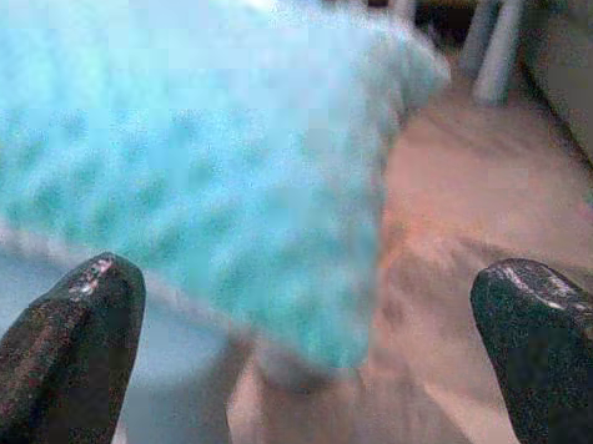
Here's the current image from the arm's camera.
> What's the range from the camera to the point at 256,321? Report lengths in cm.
15
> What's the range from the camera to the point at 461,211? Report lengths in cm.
85
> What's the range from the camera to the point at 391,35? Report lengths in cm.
28
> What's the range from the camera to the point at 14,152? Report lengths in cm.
17
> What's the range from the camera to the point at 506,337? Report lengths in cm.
9
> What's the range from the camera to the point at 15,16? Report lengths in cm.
20
